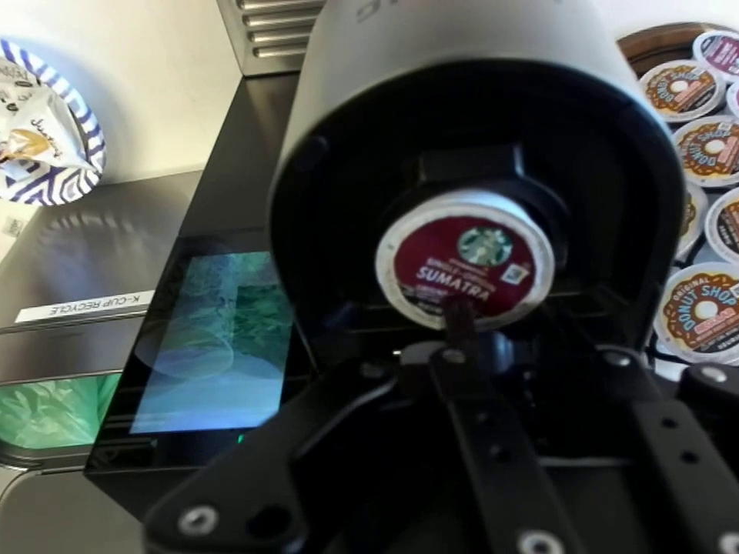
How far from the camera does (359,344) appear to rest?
0.662ft

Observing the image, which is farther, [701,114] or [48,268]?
[48,268]

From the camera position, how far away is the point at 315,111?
0.14 metres

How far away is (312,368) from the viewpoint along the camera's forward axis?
0.22 m

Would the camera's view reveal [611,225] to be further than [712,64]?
No

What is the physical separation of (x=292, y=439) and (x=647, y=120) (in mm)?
109

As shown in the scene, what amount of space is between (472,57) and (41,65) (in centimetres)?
39.2

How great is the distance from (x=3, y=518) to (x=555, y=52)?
1.719 feet

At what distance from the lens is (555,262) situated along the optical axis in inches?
6.26

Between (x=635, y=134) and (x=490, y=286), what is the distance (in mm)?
55

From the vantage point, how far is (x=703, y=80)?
13.53 inches

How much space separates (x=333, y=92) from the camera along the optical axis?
14.1 cm

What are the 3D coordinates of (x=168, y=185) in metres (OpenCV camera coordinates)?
(-0.176, -0.081, 0.506)

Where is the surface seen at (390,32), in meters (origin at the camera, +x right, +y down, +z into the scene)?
(0.006, -0.063, 0.144)

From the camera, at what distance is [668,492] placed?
84 millimetres

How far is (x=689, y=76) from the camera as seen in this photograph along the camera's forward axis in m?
0.35

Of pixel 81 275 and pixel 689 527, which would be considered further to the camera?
pixel 81 275

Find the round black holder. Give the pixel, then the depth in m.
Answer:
(557, 228), 0.155 m
